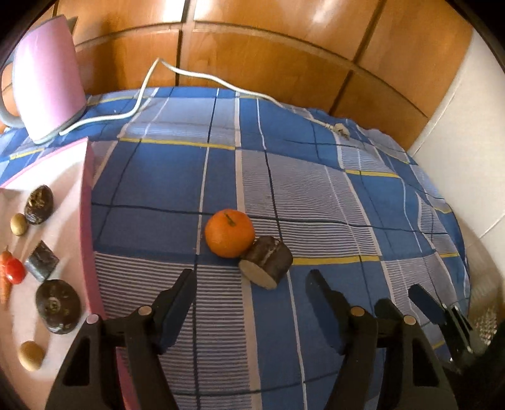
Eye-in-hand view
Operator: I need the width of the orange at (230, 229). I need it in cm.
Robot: ~3.8 centimeters
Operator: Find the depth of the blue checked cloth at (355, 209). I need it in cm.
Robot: ~23.8 centimeters
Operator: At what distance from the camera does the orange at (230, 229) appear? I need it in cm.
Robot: ~14.1 centimeters
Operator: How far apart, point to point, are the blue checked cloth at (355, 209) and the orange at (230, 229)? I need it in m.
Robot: ~0.186 meters
